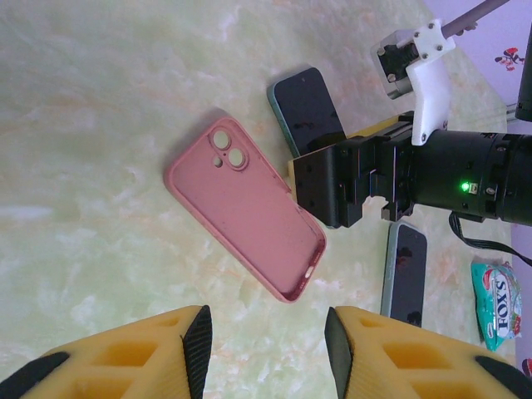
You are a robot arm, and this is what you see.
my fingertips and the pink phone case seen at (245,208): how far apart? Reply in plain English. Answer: Distance is 16.3cm.
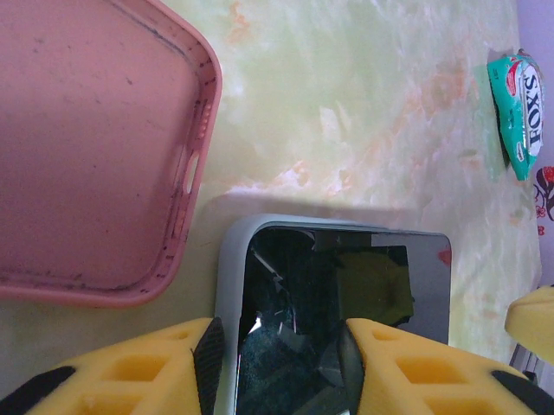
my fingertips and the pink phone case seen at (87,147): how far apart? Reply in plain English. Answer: Distance is 6.5cm.
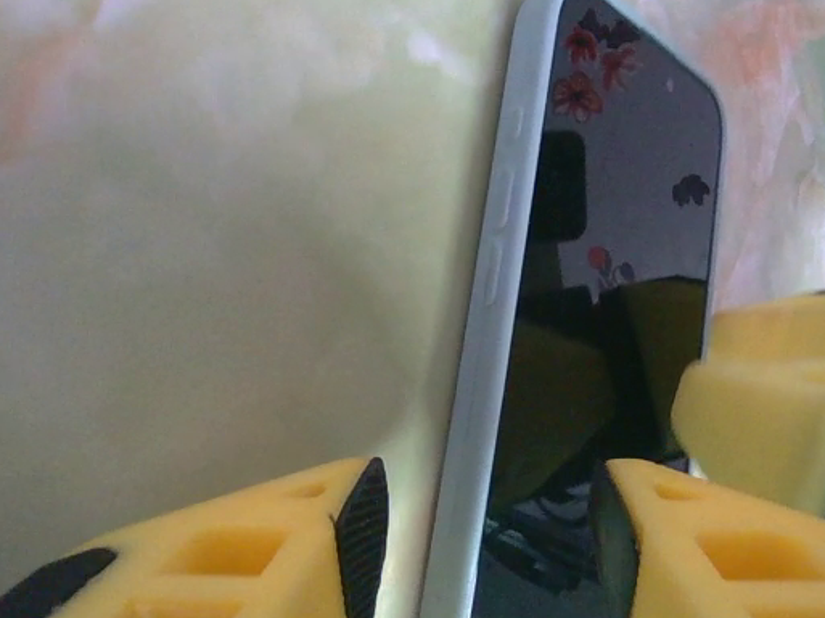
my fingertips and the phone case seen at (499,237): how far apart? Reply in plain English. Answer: Distance is 3.7cm.
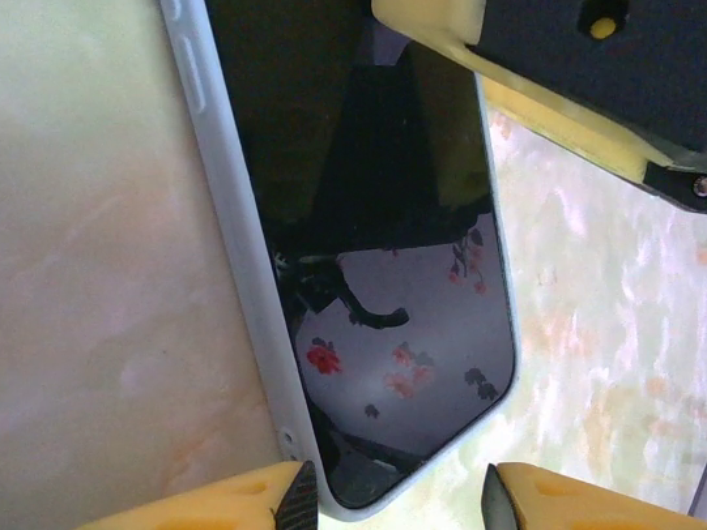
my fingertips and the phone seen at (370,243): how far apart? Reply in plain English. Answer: Distance is 4.1cm.
